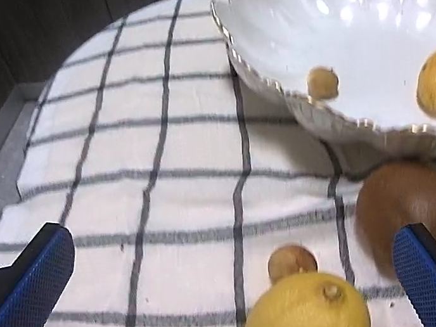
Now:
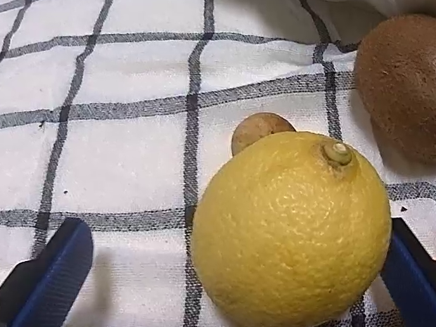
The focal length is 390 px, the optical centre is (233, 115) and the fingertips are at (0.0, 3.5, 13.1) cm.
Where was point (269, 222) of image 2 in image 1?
out of view
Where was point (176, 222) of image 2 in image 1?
[230, 320]
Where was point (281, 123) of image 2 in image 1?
[302, 252]
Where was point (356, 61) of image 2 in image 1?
[358, 200]
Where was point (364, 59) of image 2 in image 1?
[362, 202]
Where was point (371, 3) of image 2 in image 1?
[373, 146]
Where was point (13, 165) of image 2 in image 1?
[101, 278]
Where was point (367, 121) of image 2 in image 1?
[368, 240]
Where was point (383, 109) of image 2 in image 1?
[375, 240]
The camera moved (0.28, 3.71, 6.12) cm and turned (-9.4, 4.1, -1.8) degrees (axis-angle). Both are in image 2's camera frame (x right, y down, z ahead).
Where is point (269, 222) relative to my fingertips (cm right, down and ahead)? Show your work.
Match in image 1: out of view, so can't triangulate
Estimated depth ≈ 8.1 cm
Right of the camera = (x - centre x) * depth / focal length = (269 - 233) * 8.1 / 390 = 0.7 cm
Down from the camera = (y - centre y) * depth / focal length = (222 - 115) * 8.1 / 390 = 2.2 cm
From the fingertips = (right, down, depth) - fingertips = (0.7, 2.2, 8.1) - (0.0, 3.5, 13.1) = (0.7, -1.3, -5.0) cm
Between the fingers? no
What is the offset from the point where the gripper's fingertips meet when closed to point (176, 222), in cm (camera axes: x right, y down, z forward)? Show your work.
Match in image 1: (230, 320)
Lens distortion: too large to triangulate
Estimated depth ≈ 14.0 cm
Right of the camera ≈ -2.1 cm
Down from the camera ≈ 4.0 cm
From the fingertips = (right, down, depth) - fingertips = (-2.1, 4.0, 14.0) - (0.0, 3.5, 13.1) = (-2.1, 0.5, 0.9) cm
Between the fingers? maybe
